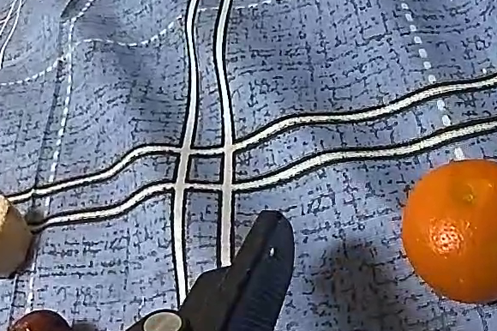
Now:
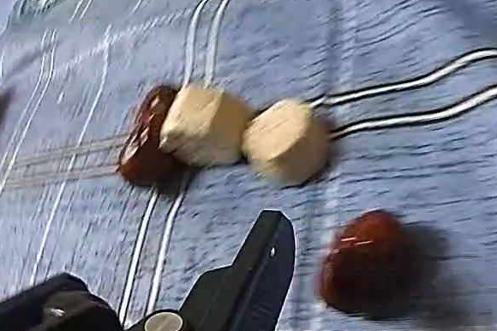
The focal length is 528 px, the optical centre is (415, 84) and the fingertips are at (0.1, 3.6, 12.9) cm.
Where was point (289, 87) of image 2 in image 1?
[14, 176]
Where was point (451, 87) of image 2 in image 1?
[122, 182]
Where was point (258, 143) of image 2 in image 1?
out of view
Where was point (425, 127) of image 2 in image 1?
[100, 223]
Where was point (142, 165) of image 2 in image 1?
out of view
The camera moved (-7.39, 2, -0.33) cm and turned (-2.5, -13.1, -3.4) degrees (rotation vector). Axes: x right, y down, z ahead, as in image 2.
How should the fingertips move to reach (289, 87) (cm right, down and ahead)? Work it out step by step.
In image 1: (14, 176)
Lens distortion: too large to triangulate
Depth ≈ 20.5 cm
Right of the camera = (x − centre x) × depth / focal length = (289 − 415) × 20.5 / 528 = -4.9 cm
Down from the camera = (y − centre y) × depth / focal length = (87 − 84) × 20.5 / 528 = 0.1 cm
From the fingertips = (right, down, depth) − fingertips = (-4.9, 0.1, 20.5) − (0.1, 3.6, 12.9) = (-5.0, -3.5, 7.6) cm
If I closed now, would that point be between the fingertips? no
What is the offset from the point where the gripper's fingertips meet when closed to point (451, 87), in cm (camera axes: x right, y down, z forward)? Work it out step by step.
In image 1: (122, 182)
Lens distortion: too large to triangulate
Depth ≈ 17.8 cm
Right of the camera = (x − centre x) × depth / focal length = (451 − 415) × 17.8 / 528 = 1.2 cm
Down from the camera = (y − centre y) × depth / focal length = (87 − 84) × 17.8 / 528 = 0.1 cm
From the fingertips = (right, down, depth) − fingertips = (1.2, 0.1, 17.8) − (0.1, 3.6, 12.9) = (1.1, -3.5, 4.9) cm
If I closed now, would that point be between the fingertips? no
